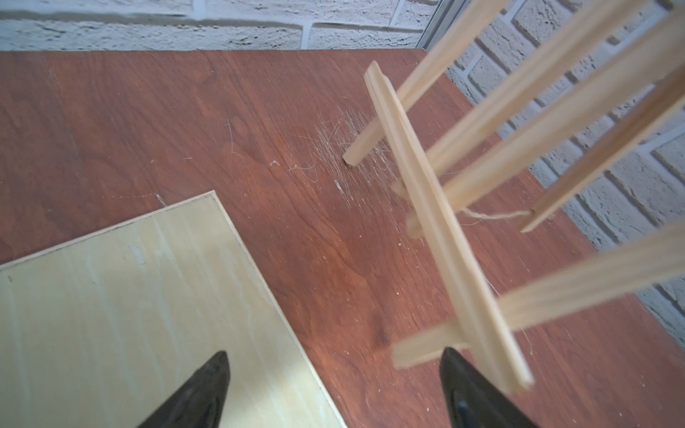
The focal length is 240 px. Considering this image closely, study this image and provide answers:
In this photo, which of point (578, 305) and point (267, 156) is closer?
point (578, 305)

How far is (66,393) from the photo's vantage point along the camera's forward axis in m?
0.12

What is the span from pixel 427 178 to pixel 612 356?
34.2 cm

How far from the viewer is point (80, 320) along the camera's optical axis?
0.14 m

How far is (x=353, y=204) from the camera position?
0.24 meters

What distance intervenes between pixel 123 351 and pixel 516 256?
377 mm

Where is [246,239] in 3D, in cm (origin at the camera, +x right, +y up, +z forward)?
(-7.3, -1.6, 19.3)

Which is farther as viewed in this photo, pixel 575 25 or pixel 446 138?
pixel 446 138

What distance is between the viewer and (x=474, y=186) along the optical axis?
0.13m

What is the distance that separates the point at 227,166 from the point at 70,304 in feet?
0.43

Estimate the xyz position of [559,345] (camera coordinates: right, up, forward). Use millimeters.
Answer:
(237, -127, 255)

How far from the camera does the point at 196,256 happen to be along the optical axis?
173 mm

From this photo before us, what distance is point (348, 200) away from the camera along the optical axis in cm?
24.6

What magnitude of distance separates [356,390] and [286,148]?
8.27 inches

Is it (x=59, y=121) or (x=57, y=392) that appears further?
(x=59, y=121)

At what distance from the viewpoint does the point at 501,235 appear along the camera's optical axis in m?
0.30

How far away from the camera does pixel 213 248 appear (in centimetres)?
17.9
